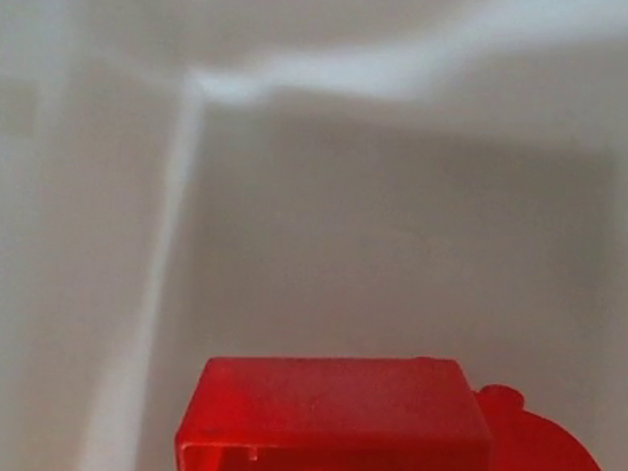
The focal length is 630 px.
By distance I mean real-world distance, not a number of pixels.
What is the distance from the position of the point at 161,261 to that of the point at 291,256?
31 mm

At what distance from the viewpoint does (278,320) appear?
0.15 m

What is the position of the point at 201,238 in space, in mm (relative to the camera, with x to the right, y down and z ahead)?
(-27, 1, 150)

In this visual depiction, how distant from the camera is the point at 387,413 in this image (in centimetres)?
6.2

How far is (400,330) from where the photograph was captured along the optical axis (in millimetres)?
148

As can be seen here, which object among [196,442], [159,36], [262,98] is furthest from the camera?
[262,98]

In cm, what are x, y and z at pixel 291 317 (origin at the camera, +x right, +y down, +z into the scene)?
(-0.5, 2.0, 14.9)

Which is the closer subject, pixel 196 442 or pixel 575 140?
pixel 196 442

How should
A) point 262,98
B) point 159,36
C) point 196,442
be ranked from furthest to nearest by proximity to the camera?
point 262,98
point 159,36
point 196,442

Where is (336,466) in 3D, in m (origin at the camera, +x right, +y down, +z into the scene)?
(0.002, 0.022, 0.059)

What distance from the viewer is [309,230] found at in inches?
5.94

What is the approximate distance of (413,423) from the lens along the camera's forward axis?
0.06m

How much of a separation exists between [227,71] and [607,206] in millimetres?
91

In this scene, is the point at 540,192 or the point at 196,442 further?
the point at 540,192

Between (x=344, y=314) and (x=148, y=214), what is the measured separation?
0.167ft

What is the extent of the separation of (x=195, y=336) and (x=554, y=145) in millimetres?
94

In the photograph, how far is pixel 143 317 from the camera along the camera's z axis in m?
0.13

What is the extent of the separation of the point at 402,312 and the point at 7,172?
0.09 metres

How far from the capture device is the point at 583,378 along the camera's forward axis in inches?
5.69

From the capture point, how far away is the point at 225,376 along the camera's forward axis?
71mm

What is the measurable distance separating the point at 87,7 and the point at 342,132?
73 mm

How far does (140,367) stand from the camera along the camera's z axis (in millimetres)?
132
